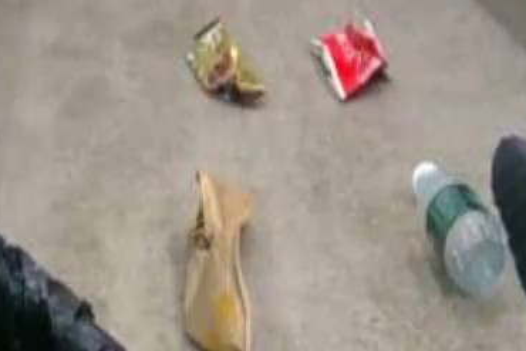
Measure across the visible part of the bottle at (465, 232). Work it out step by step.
Physical size: about 15.6 cm
Edge pixels: (430, 162), (494, 290)
Size in pixels = sqrt((494 - 430)^2 + (290 - 162)^2) = 143 px
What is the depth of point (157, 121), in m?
0.98
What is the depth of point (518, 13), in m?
1.19
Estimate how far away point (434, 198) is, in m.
0.71
